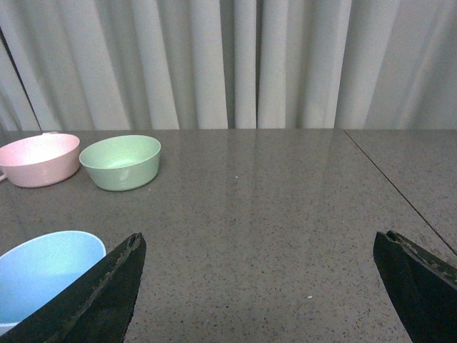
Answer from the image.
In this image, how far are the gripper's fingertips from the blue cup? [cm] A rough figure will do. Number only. 20
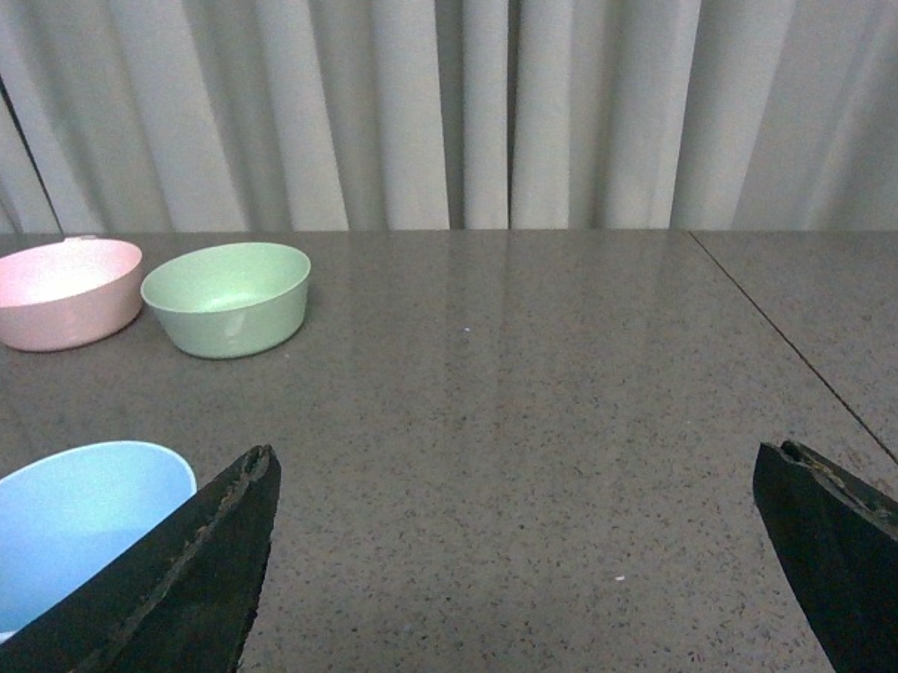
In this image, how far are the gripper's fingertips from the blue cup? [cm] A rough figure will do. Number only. 20
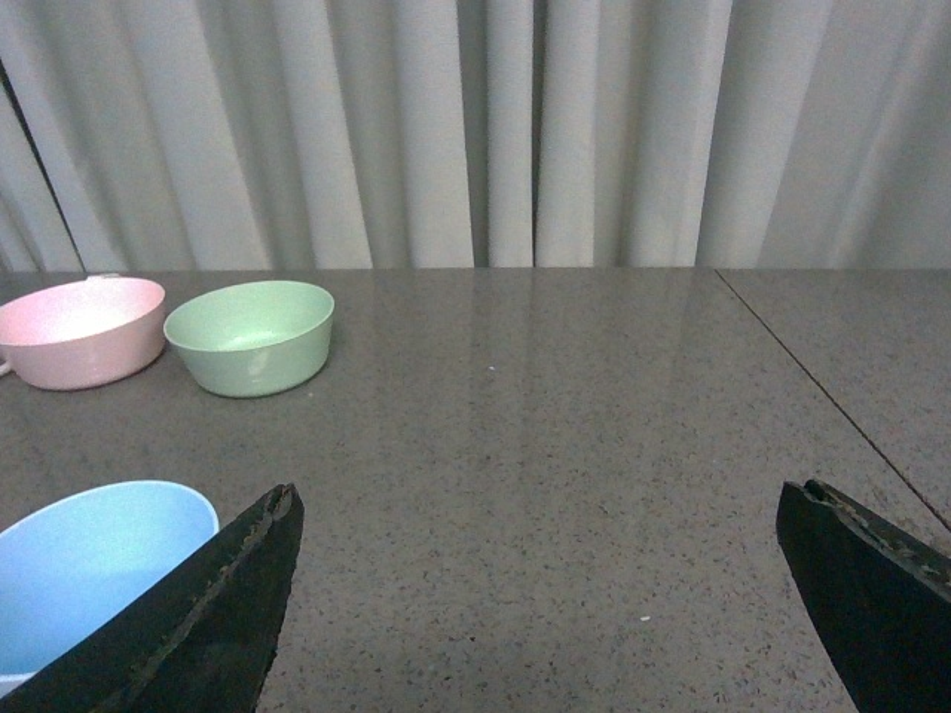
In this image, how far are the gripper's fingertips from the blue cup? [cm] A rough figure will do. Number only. 20
